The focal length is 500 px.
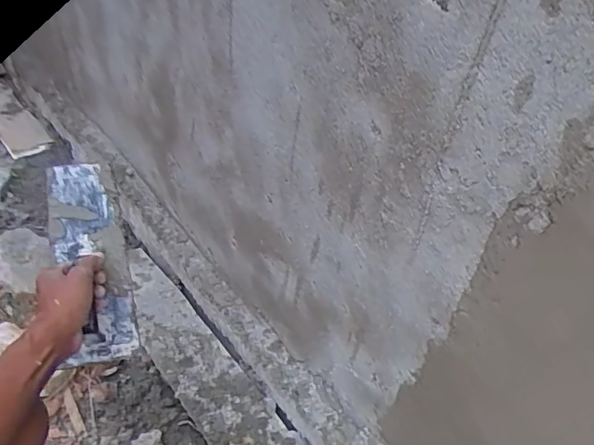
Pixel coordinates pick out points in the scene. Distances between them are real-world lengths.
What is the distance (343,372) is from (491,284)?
35.5 cm

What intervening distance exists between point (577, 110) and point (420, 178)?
0.163 metres

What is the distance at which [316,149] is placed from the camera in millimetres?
615

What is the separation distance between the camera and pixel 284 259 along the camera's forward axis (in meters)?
0.790

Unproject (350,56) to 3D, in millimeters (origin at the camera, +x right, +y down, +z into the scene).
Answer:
(54, -170, 512)

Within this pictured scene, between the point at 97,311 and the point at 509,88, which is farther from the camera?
the point at 97,311

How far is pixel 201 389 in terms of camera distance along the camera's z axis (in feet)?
3.187

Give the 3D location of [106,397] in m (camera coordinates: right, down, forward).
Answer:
(-0.395, 0.362, 1.036)

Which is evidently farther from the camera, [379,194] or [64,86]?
[64,86]

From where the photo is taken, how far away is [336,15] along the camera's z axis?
1.678ft

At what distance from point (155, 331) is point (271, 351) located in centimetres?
30.5

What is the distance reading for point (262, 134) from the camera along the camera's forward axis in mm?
702

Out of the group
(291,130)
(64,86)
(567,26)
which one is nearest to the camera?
(567,26)

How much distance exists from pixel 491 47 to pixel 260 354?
27.14 inches

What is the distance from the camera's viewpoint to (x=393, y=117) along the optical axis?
0.498 meters

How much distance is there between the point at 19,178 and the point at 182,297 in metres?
0.829

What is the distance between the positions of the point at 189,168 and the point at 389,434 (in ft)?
1.882

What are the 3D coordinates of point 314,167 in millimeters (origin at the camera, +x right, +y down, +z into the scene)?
(22, -69, 631)

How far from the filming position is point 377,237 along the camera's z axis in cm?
57.7

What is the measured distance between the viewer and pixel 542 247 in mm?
414

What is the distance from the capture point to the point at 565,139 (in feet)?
1.208

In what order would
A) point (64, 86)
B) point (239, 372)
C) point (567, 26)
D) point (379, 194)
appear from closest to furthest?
point (567, 26)
point (379, 194)
point (239, 372)
point (64, 86)

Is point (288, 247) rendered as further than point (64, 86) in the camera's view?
No
